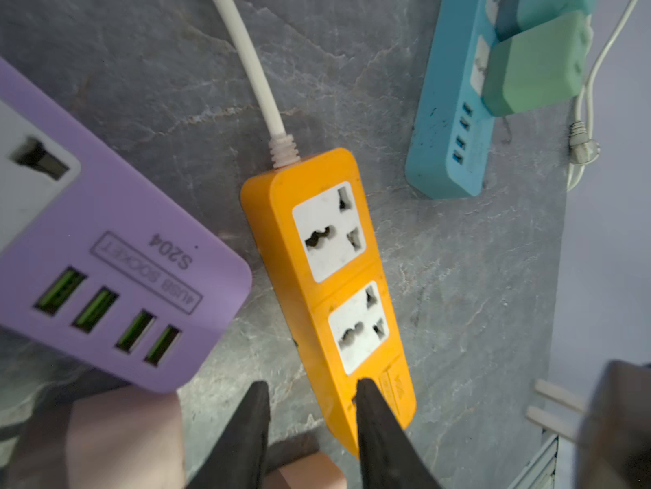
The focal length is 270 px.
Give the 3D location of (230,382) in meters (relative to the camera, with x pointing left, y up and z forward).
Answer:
(0.047, -0.063, 0.133)

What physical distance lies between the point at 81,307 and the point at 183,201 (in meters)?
0.053

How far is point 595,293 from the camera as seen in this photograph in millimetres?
435

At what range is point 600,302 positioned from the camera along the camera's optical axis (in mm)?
432

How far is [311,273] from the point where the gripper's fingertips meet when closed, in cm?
4.5

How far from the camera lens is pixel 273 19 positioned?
0.130m

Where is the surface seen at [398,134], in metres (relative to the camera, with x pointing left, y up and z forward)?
(-0.050, 0.071, 0.193)

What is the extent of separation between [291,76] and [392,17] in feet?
0.304

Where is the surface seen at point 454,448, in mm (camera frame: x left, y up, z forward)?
(-124, -186, 280)

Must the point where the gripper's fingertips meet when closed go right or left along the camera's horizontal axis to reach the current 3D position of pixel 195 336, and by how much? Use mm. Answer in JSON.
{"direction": "left", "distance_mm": 37}

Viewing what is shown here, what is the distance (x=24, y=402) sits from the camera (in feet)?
0.289

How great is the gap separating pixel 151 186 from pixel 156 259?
21 mm

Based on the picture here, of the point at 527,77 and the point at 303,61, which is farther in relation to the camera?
the point at 527,77

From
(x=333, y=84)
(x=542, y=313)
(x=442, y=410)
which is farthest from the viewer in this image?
(x=542, y=313)

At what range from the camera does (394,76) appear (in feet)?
0.608

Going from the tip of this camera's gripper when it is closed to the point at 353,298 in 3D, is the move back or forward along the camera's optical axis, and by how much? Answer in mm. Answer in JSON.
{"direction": "forward", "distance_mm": 42}

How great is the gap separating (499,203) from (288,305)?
0.263 metres

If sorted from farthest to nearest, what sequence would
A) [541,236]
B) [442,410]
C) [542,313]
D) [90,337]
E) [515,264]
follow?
[542,313], [541,236], [515,264], [442,410], [90,337]

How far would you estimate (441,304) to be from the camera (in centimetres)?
24.4

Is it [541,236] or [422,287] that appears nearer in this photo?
[422,287]

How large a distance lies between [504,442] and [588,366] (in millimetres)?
201

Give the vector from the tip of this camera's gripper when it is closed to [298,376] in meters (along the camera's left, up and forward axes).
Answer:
(0.009, -0.021, 0.063)

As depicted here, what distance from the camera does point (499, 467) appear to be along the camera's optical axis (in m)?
0.356

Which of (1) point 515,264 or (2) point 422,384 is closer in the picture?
(2) point 422,384

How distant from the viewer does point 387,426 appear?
7.3cm

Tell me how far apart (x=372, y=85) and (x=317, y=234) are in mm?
108

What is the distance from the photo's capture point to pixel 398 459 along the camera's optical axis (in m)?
0.063
